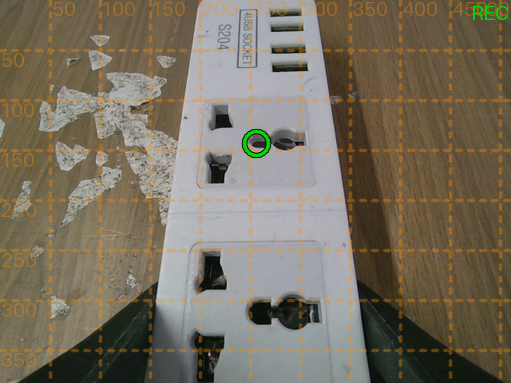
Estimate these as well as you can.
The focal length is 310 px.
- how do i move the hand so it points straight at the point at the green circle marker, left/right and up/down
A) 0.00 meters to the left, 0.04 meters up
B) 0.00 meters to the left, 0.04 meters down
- A
